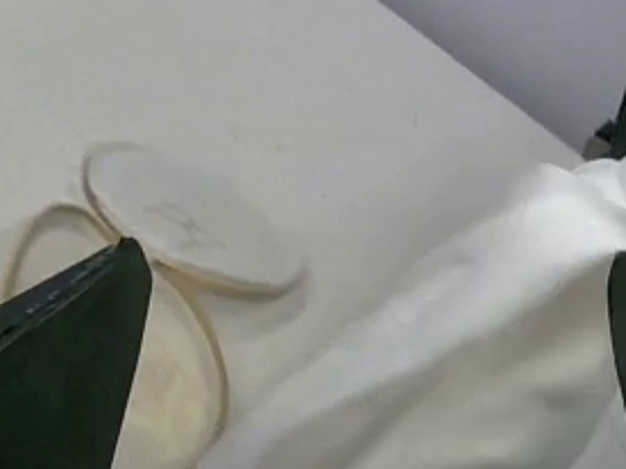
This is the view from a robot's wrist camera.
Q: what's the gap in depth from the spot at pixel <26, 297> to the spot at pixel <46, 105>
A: 55 cm
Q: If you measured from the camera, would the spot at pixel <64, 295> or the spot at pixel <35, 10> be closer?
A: the spot at pixel <64, 295>
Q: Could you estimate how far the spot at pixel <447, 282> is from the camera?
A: 19 cm
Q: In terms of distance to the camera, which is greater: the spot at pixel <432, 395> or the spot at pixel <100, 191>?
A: the spot at pixel <100, 191>
